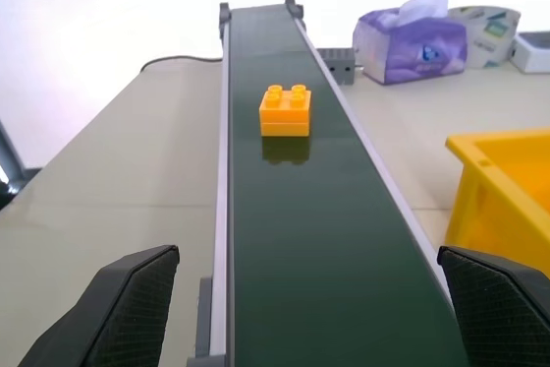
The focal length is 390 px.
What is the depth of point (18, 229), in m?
0.31
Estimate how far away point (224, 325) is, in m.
0.13
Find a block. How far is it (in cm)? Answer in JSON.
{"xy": [286, 108], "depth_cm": 23.5}
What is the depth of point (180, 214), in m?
0.31
